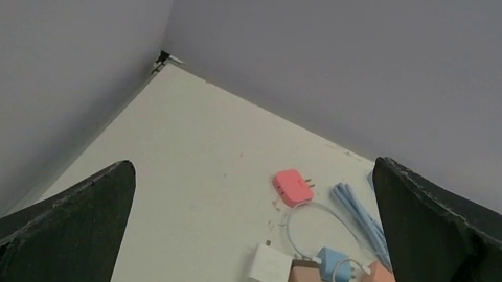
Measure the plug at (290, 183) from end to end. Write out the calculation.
Real size ≈ 6.3 cm
Edges: (283, 171), (303, 202)
Size in the image = √((303 − 283)² + (202 − 171)²) = 37 px
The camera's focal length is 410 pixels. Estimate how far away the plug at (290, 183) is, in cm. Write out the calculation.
Depth = focal length × real size / size in the image = 410 × 6.3 / 37 = 69.8 cm
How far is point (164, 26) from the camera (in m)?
0.839
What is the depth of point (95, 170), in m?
0.575
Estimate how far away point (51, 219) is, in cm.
9.2
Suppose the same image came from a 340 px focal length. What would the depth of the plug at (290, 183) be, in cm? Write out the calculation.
Depth = focal length × real size / size in the image = 340 × 6.3 / 37 = 57.9 cm
